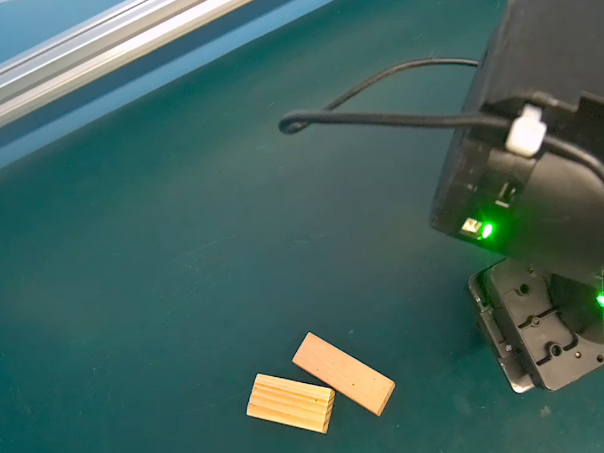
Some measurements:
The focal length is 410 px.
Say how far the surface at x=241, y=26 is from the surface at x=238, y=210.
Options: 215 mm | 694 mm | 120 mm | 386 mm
215 mm

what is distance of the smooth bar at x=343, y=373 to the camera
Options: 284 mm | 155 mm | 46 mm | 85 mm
284 mm

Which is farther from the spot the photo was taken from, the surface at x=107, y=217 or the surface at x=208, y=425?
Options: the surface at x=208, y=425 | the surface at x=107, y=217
the surface at x=107, y=217

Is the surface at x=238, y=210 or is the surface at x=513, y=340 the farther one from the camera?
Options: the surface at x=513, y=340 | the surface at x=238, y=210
the surface at x=238, y=210

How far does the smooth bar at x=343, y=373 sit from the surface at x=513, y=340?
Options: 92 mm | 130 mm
130 mm

